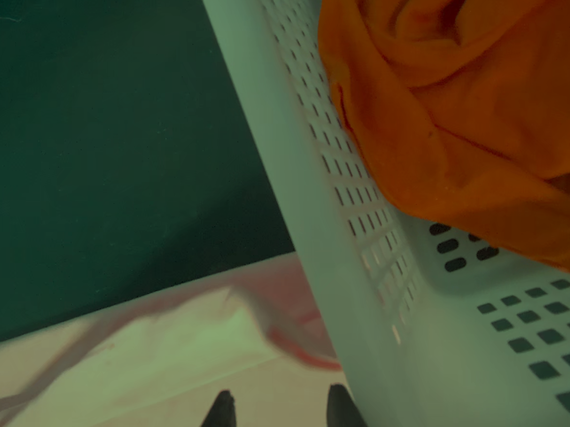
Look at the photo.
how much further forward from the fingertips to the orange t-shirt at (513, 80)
~8.3 cm.

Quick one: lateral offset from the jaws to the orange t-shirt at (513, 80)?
Right 10.1 cm.

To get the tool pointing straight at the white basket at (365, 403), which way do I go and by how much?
Right 2.2 cm, then up 2.0 cm.

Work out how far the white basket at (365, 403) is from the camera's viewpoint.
~7.5 cm.

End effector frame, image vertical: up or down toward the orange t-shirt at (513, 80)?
Up.

